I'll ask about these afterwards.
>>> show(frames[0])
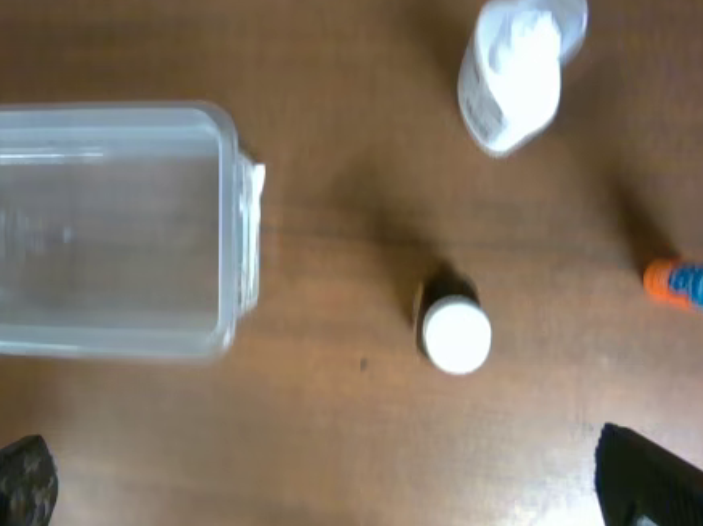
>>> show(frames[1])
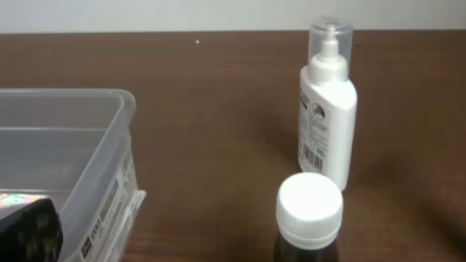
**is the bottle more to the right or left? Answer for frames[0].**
right

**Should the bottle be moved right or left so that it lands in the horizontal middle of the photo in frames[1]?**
left

